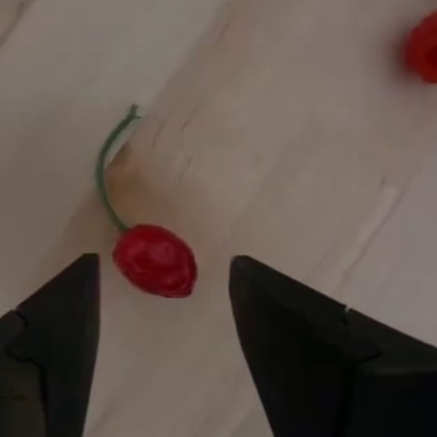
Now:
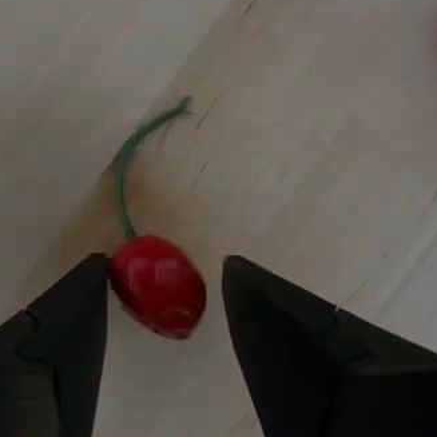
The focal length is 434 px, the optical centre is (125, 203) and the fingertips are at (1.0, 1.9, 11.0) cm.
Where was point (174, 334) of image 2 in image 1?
[170, 296]
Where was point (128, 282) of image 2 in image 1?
[127, 261]
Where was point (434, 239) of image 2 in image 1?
[384, 220]
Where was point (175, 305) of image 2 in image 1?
[170, 274]
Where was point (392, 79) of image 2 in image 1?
[341, 85]
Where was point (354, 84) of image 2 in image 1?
[311, 90]
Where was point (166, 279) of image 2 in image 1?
[160, 256]
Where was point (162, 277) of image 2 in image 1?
[156, 255]
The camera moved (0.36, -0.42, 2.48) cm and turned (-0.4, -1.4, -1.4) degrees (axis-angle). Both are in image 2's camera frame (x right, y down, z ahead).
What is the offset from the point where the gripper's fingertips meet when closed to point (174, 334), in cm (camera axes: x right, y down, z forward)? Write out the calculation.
In image 1: (170, 296)
Lens distortion: small
Without the rotation = (170, 296) rotated by (0.4, 1.4, 1.4) degrees = (178, 294)
Shift in y = 294 − 334 = -40 px
Pixels from centre = 294 − 203 = 91 px
Depth = (focal length × move down − pixels from centre × move ahead) / shift = (434 × (-0.42) − 91 × 2.48) / (-40) = (-182.28 − 225.68) / (-40) = -407.96 / (-40) = 10.2 cm
Right of the camera = (x − centre x) × depth / focal length = (174 − 125) × 10.2 / 434 = 1.2 cm
Down from the camera = (y − centre y) × depth / focal length = (334 − 203) × 10.2 / 434 = 3.1 cm
Offset = (right, down, depth) − fingertips = (1.2, 3.1, 10.2) − (1.0, 1.9, 11.0) = (0.2, 1.2, -0.8) cm
Between the fingers? yes
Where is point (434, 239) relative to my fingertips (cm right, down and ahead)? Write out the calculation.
In image 1: (384, 220)
Lens distortion: small
Without the rotation = (384, 220) rotated by (0.4, 1.4, 1.4) degrees = (398, 224)
Shift in x = 398 − 434 = -36 px
Pixels from centre = 398 − 125 = 273 px
Depth = (focal length × move right − pixels from centre × move ahead) / shift = (434 × 0.36 − 273 × 2.48) / (-36) = (156.24 − 677.04) / (-36) = -520.8 / (-36) = 14.5 cm
Right of the camera ≈ 10.5 cm
Down from the camera ≈ 1.2 cm
Offset = (right, down, depth) − fingertips = (10.5, 1.2, 14.5) − (1.0, 1.9, 11.0) = (9.5, -0.7, 3.5) cm
Between the fingers? no
